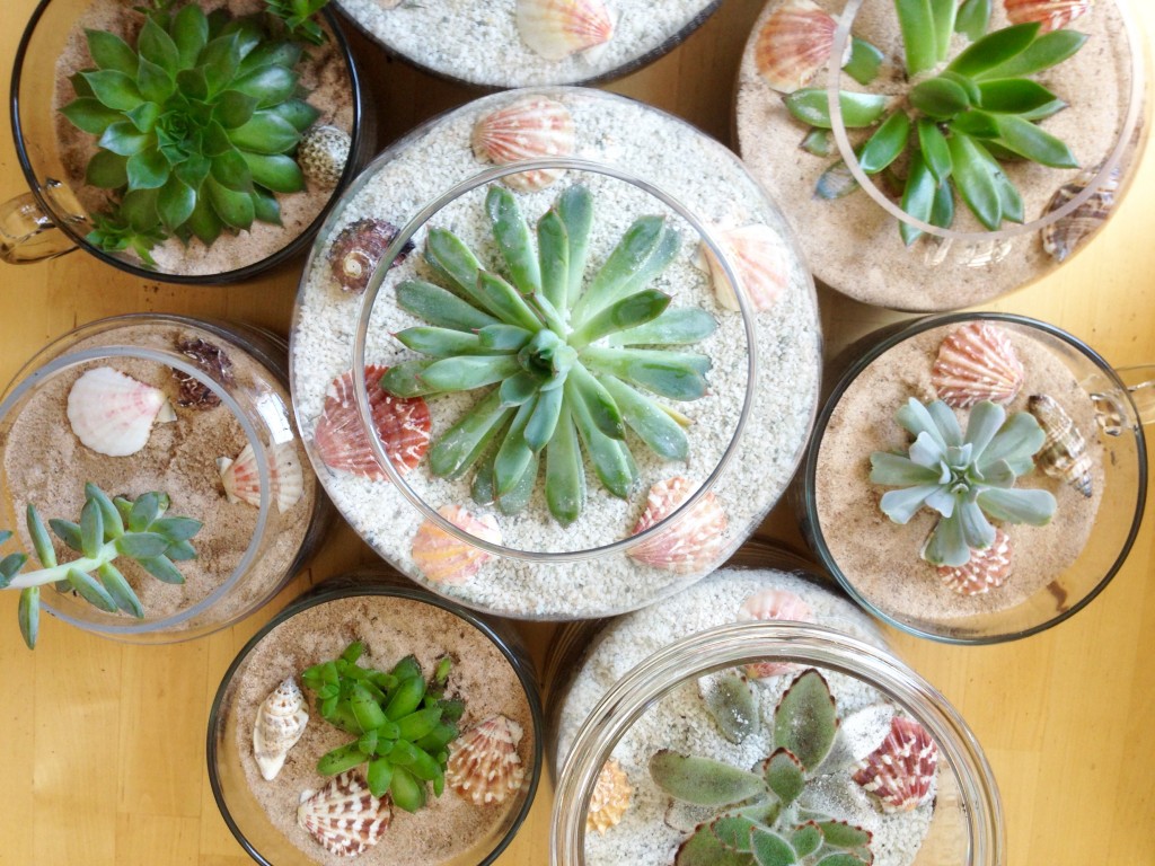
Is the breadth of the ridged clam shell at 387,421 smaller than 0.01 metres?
No.
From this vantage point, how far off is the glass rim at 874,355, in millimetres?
About 419 millimetres.
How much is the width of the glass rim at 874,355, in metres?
About 0.108 metres.
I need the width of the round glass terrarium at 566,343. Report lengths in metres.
About 0.151 metres.
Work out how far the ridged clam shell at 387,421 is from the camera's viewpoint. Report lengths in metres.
About 0.373 metres.
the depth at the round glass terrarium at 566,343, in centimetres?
About 35.5 centimetres.
